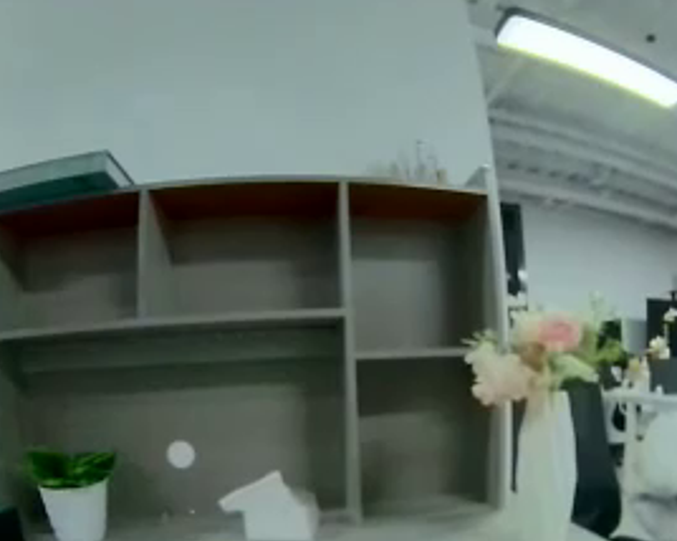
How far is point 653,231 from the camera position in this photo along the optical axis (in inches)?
148.16

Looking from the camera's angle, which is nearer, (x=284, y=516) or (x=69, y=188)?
(x=284, y=516)

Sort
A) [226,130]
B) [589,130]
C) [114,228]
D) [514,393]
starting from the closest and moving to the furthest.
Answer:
1. [514,393]
2. [114,228]
3. [226,130]
4. [589,130]

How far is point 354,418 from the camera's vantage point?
1.733ft

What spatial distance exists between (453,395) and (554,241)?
3440 mm

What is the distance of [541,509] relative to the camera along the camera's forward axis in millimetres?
355

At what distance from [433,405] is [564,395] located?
304mm

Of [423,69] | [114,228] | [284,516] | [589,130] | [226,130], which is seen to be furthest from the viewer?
[589,130]

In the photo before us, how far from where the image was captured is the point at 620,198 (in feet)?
11.566

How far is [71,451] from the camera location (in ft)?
1.854

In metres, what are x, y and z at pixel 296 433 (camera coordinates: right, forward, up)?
(-0.076, 0.623, -0.280)

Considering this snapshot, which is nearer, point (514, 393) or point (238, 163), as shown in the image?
point (514, 393)

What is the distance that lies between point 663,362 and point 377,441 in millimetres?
2388

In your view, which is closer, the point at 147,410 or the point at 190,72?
the point at 147,410

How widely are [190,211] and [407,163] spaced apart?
1.273 feet

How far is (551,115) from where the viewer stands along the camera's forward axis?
268.3 centimetres

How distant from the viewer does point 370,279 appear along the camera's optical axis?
28.04 inches

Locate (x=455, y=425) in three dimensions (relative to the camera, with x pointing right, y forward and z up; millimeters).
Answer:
(226, 660, -284)

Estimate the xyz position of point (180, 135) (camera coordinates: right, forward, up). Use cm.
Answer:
(-29.9, 74.7, 27.3)

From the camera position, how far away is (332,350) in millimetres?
664

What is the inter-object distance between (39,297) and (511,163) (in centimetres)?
355.1

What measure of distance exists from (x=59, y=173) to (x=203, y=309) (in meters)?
0.316

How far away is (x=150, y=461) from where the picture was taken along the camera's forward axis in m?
0.580
